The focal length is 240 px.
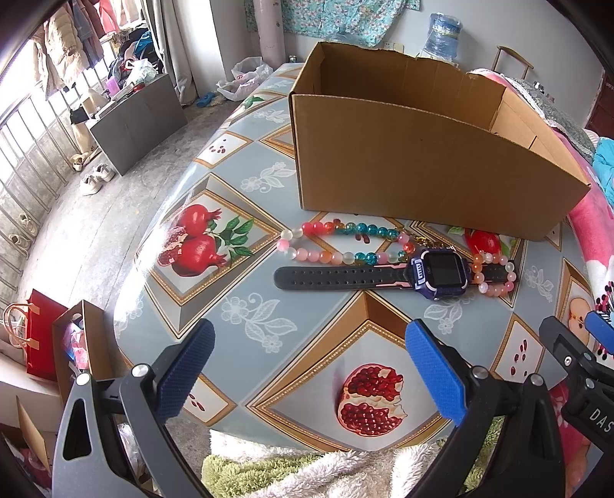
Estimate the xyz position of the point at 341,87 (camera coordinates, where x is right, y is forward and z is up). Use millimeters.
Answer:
(51, 286, 257)

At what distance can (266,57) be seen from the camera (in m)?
1.342

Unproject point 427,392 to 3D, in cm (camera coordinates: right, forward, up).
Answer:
(8.9, 13.9, -10.1)

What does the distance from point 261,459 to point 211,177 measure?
30.1cm

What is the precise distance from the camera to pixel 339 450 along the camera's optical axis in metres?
0.140

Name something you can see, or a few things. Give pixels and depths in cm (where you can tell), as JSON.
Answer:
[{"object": "cardboard box", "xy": [422, 161], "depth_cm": 14.5}, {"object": "bead bracelets", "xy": [345, 243]}, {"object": "watch", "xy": [439, 273], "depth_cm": 17.0}]

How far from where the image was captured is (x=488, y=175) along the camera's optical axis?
0.138 meters

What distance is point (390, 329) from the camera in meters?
0.164

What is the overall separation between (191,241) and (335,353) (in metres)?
0.164

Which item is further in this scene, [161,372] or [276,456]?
[276,456]

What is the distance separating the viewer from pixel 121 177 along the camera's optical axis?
1.035m

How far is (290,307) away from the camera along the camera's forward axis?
0.580 ft

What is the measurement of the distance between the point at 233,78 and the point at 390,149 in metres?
1.759

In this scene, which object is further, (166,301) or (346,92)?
(346,92)

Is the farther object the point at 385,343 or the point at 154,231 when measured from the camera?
the point at 154,231

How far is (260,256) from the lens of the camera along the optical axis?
19.9cm

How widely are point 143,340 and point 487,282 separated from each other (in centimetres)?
31.7

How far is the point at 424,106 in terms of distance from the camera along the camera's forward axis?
281 millimetres
